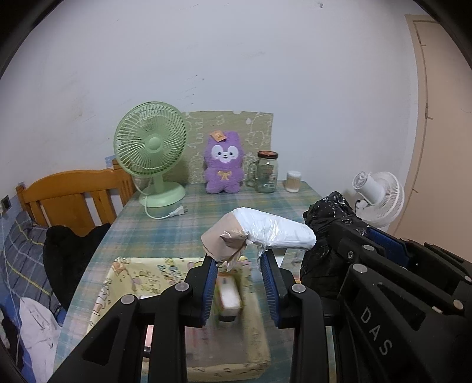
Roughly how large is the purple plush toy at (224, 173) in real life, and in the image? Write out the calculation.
Real size ≈ 18.0 cm
Endpoints: (223, 140), (225, 191)
Size in pixels = √((225 − 223)² + (191 − 140)²) = 51 px
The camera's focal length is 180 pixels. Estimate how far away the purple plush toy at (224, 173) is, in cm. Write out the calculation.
Distance from the camera = focal length × real size / size in pixels = 180 × 18.0 / 51 = 63.5 cm
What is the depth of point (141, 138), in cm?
39.7
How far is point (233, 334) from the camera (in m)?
0.22
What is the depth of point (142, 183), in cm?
65.9
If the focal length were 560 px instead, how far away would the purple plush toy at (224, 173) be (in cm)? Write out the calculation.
Distance from the camera = focal length × real size / size in pixels = 560 × 18.0 / 51 = 197.6 cm
